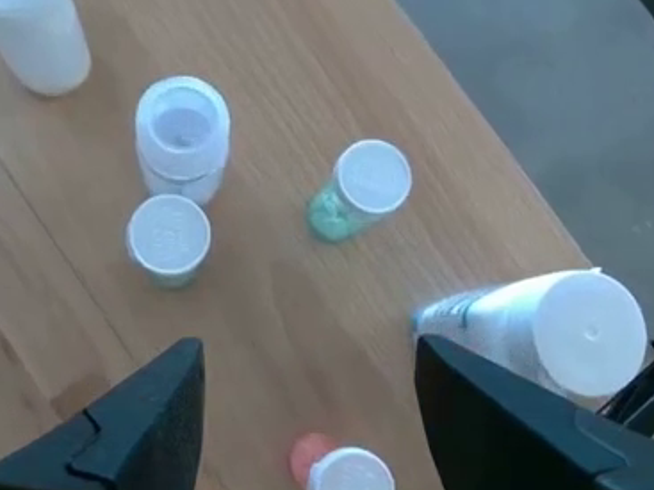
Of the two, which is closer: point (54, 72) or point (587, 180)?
point (54, 72)

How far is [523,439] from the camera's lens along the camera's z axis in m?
0.07

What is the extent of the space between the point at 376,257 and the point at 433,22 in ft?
4.21

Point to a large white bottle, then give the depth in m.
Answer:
[560, 335], 0.182 m

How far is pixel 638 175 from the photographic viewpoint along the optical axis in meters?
1.48

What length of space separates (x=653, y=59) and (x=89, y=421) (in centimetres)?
177.2

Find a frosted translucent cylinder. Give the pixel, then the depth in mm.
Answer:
(25, 11), 186 mm

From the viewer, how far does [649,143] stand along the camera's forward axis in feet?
4.93

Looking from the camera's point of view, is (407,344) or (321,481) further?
(407,344)

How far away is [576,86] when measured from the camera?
147.6cm

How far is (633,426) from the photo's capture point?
24.1 cm

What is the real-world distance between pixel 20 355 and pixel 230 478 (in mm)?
198

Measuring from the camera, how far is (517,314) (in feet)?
0.62

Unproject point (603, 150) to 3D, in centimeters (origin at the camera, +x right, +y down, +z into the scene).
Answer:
(65.6, -22.5, 146.3)

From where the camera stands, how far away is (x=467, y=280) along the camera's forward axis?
0.895 feet

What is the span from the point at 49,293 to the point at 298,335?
0.20m

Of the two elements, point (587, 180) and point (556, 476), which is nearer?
point (556, 476)

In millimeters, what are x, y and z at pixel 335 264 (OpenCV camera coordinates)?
(3, 9, 258)

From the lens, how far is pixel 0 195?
36.2cm
